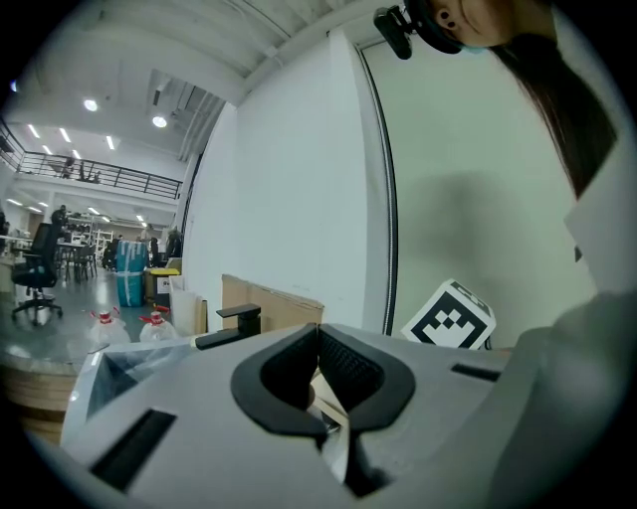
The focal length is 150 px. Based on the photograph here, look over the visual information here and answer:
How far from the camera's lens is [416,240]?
0.42m

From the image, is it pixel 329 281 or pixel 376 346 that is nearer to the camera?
pixel 376 346

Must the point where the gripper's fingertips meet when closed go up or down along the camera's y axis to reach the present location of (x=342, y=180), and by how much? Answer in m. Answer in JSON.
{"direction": "up", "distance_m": 0.217}

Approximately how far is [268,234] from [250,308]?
24.9 cm

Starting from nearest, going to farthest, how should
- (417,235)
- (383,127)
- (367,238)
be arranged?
(367,238) < (417,235) < (383,127)

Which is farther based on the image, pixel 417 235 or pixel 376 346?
pixel 417 235

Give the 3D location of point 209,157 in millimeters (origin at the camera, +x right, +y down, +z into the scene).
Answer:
(-1367, -1196, 1453)

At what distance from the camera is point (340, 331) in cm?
9.3

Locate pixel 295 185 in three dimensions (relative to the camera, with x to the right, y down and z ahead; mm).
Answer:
(-69, -201, 424)

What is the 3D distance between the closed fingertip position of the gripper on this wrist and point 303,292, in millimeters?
267

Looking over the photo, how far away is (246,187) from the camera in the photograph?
0.64m

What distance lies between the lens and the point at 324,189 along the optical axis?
1.147 ft

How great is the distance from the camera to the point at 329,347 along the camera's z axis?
0.09 meters

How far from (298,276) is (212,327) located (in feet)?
2.90

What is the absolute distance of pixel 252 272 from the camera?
0.53 m

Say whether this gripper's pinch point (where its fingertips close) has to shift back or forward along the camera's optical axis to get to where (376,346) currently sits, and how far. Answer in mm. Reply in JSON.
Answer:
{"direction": "back", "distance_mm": 38}

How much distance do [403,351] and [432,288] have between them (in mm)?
433

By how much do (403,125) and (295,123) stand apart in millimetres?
428

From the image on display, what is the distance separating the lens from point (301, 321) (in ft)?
1.11

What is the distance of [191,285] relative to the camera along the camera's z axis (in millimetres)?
1246

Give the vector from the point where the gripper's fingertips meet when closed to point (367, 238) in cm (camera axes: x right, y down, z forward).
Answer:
(8.8, -8.1, 17.0)

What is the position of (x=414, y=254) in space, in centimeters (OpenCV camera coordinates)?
(29.8, 0.6, 41.7)

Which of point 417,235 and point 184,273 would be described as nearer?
point 417,235

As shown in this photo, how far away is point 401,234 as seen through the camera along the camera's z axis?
444 millimetres

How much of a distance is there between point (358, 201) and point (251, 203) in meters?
0.48

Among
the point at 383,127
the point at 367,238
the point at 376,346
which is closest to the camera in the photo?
the point at 376,346

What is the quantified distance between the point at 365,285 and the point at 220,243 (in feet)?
2.72
